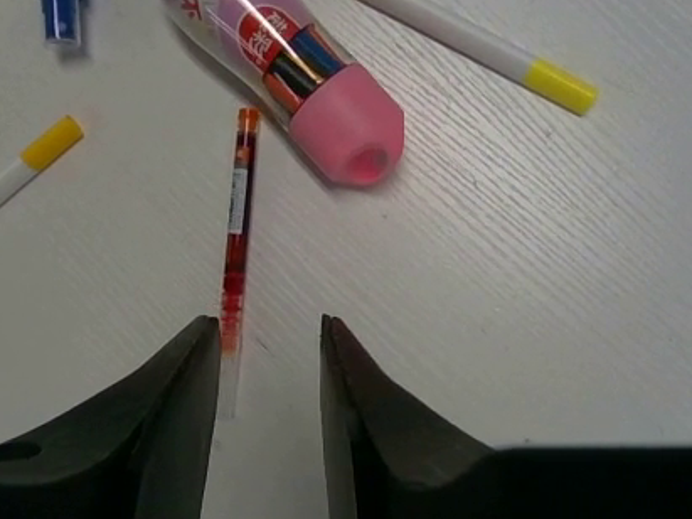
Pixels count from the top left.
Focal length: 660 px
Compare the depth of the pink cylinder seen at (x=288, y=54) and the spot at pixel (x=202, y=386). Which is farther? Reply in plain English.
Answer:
the pink cylinder seen at (x=288, y=54)
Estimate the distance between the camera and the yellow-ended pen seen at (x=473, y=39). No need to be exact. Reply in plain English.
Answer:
It's roughly 29 cm from the lens.
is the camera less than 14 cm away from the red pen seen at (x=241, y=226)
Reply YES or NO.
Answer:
NO
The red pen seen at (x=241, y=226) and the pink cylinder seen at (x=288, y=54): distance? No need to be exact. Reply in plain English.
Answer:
It's about 8 cm.
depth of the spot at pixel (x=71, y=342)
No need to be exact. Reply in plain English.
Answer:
Roughly 31 cm.
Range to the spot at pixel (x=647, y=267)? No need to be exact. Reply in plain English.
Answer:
29 cm, roughly.
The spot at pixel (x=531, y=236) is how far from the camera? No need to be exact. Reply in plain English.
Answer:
About 29 cm.
